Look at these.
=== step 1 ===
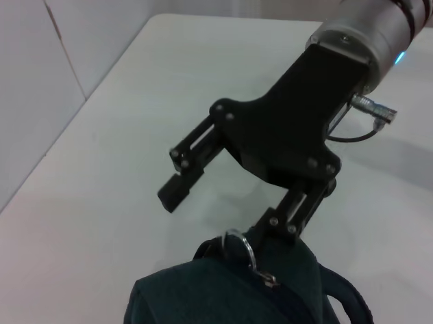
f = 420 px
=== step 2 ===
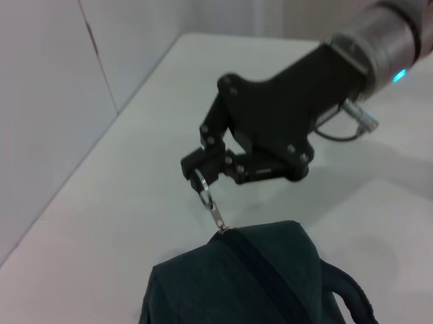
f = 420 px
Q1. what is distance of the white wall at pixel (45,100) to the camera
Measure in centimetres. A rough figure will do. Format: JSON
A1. {"estimate_cm": 49}

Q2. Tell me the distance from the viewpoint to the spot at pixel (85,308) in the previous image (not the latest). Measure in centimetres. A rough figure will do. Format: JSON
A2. {"estimate_cm": 40}

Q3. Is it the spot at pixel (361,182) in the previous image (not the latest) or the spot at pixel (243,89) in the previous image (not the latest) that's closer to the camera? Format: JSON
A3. {"estimate": "spot at pixel (361,182) in the previous image (not the latest)"}

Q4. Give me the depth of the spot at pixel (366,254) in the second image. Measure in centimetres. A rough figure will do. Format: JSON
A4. {"estimate_cm": 43}

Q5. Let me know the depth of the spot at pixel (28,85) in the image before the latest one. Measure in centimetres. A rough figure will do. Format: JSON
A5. {"estimate_cm": 49}

